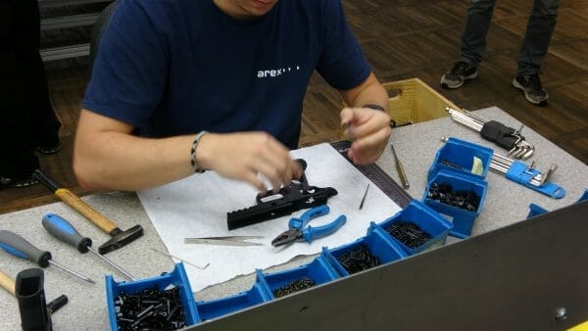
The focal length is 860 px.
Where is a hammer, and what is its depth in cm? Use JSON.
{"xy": [91, 215], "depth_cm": 157.5}
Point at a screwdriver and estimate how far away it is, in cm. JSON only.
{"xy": [74, 238], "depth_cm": 150.5}
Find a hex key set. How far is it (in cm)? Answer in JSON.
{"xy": [495, 133], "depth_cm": 188.0}
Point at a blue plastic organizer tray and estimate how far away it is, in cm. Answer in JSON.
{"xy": [372, 245], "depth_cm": 145.9}
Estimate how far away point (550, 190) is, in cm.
171.9
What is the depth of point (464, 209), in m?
1.588
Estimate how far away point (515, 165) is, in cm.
177.0
